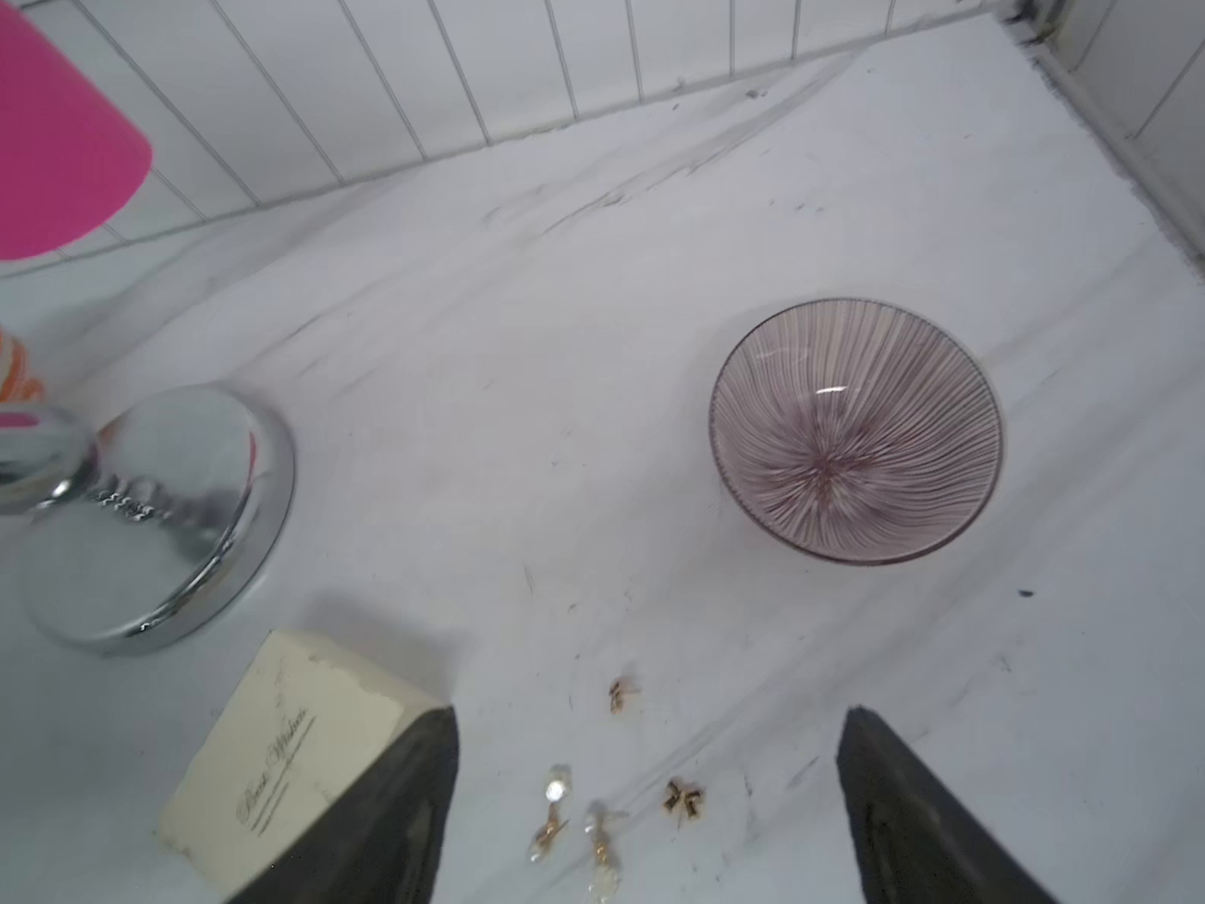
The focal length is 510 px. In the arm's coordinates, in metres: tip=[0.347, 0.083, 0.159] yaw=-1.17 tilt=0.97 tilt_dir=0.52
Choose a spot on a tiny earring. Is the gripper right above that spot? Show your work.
Tiny earring: pixel (556, 787)
Spot straight below the gripper: (709, 741)
Gap right in the picture ≈ -0.067 m
Gap up in the picture ≈ -0.017 m
Picture right, in the arm's axes = (cos(yaw), sin(yaw)) = (cos(-1.17), sin(-1.17)) = (0.390, -0.921)
Picture up, in the arm's axes = (-sin(yaw), cos(yaw)) = (0.921, 0.390)
Move = gap right × picture right + gap up × picture up = -0.067 × (0.390, -0.921) + (-0.017) × (0.921, 0.390) = (-0.042, 0.055) m
Target = tip + move = (0.347, 0.083) + (-0.042, 0.055) = (0.305, 0.138) m
Distance to move = √((-0.042)² + 0.055²) = 0.069 m
Lined up (within 0.02 m)? 0.069 ≥ 0.02, so no
